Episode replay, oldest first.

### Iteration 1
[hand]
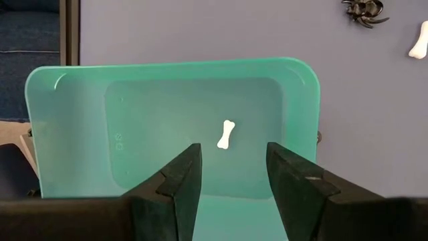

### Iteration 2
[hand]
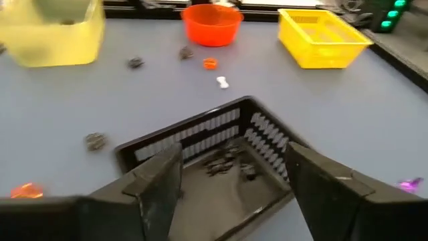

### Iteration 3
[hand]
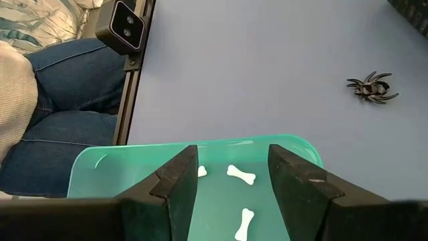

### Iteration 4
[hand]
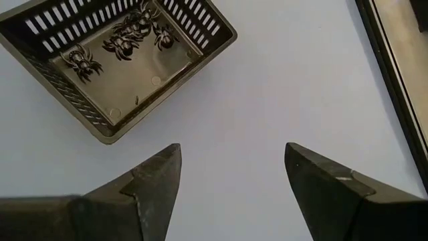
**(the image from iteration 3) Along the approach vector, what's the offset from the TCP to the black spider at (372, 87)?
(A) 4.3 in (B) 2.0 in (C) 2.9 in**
C

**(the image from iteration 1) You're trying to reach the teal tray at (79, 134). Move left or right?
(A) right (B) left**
B

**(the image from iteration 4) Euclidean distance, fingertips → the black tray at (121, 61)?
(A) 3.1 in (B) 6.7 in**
B

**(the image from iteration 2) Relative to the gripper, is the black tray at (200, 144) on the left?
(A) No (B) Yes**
B

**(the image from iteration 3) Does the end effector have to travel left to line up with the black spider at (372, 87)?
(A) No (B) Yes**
A

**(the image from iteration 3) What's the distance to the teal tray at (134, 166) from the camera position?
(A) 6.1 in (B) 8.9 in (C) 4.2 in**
B

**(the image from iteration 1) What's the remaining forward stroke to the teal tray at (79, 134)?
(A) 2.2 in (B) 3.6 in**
B

